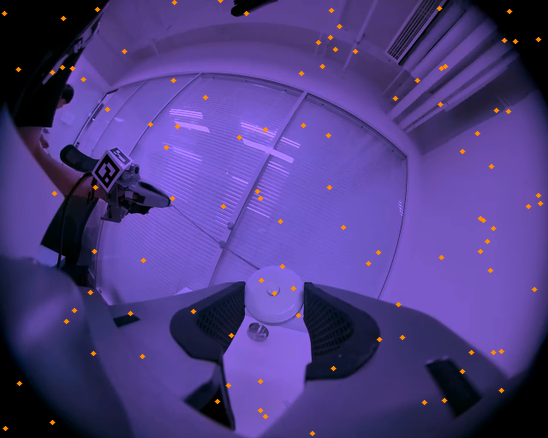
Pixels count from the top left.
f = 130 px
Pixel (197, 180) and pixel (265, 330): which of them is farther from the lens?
pixel (197, 180)

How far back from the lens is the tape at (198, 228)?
653 mm

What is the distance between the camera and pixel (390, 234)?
740 mm

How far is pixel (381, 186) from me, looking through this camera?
772 mm

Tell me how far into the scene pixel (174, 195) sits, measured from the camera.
656 mm

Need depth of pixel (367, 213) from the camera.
740 mm

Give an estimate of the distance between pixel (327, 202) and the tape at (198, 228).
747 mm

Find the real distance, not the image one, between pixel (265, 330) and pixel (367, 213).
903 mm

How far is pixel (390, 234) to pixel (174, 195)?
1450 mm

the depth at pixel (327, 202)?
727 mm

